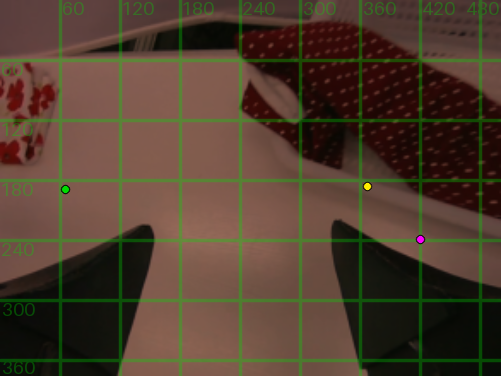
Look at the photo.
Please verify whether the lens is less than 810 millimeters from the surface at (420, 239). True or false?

true

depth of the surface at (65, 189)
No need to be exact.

506 millimeters

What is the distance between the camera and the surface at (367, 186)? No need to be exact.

276 millimeters

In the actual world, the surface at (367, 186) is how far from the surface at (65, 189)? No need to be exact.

463 millimeters

